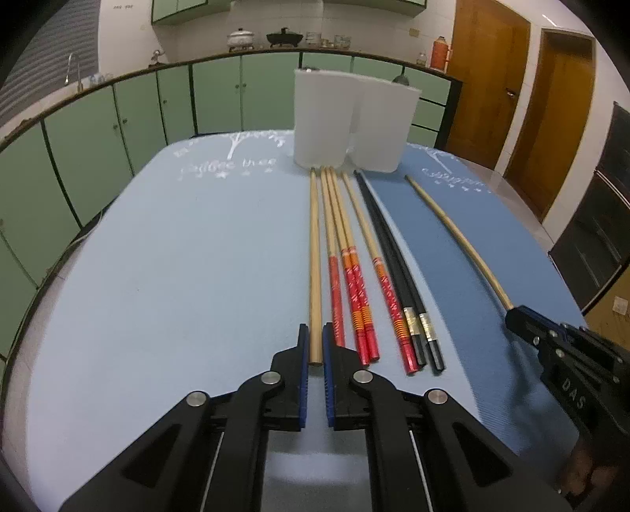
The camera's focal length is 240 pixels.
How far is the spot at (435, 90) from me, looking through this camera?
123.6 cm
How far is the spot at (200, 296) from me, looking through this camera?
14.7 cm
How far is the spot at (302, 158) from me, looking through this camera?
27.5 cm
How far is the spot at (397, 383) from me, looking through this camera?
11.9 cm
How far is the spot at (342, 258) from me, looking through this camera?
17.7 cm
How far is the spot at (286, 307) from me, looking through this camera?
14.8 cm
